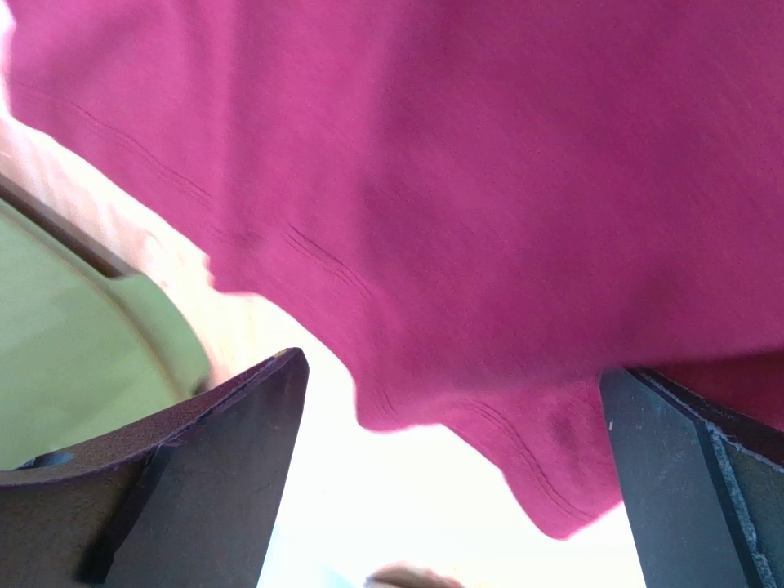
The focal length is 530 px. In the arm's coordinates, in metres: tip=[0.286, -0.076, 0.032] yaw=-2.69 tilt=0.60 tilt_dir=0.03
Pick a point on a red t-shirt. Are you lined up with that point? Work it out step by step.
Red t-shirt: pixel (542, 193)
Spot straight below the gripper: (481, 337)
Error right in the picture: about 0.012 m
Error up in the picture: about 0.047 m
Picture right, in the arm's axes = (cos(yaw), sin(yaw)) = (cos(-2.69), sin(-2.69)) = (-0.900, -0.436)
Picture up, in the arm's axes = (-sin(yaw), cos(yaw)) = (0.436, -0.900)
Move = error right * picture right + error up * picture up = 0.012 * (-0.900, -0.436) + 0.047 * (0.436, -0.900) = (0.010, -0.048) m
Target = tip + move = (0.286, -0.076) + (0.010, -0.048) = (0.296, -0.124) m
Length of the move = sqrt(0.010^2 + (-0.048)^2) = 0.049 m
Lined up (within 0.02 m)? 0.049 >= 0.02, so no
